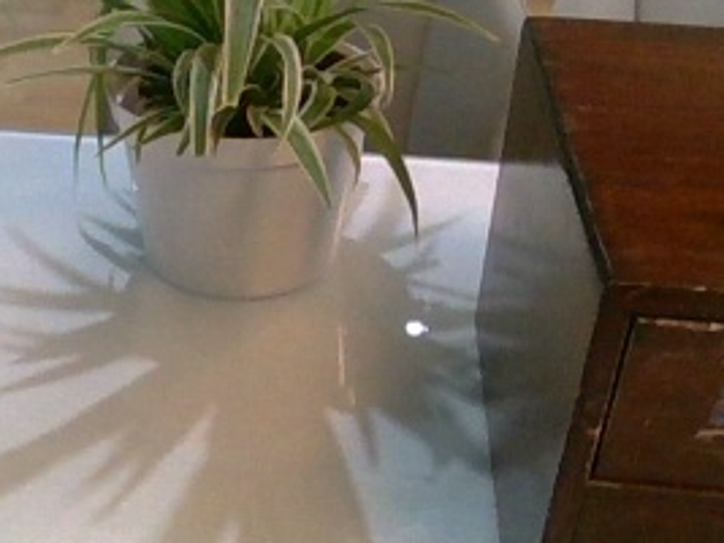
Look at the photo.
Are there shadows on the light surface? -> Yes, there are spiky shadows spread across it.
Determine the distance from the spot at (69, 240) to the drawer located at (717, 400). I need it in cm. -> Around 50.5 cm
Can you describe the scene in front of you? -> A potted plant with long green leaves edged in pale cream sits on a light, glossy surface, casting spiky shadows across it. To the right is a dark reddish-brown wooden piece of furniture with worn edges. A small bright spot of light shows on the surface between them.
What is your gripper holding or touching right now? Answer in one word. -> Nothing
